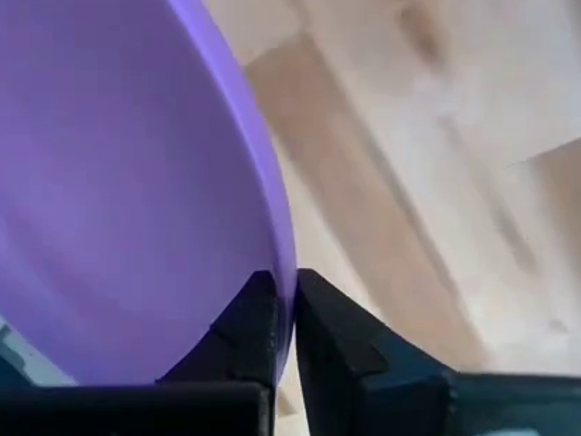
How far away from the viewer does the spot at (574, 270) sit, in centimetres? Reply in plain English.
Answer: The camera is 24.1 cm from the spot at (574, 270).
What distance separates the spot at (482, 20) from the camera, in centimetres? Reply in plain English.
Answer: It's about 19.6 cm away.
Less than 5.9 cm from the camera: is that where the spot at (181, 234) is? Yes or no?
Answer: no
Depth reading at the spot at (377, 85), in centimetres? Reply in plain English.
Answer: About 21.5 cm.
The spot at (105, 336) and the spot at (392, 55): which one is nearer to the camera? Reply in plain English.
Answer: The spot at (105, 336), I think.
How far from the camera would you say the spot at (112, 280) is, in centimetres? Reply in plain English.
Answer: It's 15.3 cm away.
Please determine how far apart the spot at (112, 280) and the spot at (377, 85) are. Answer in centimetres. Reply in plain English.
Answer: Approximately 14.5 cm.
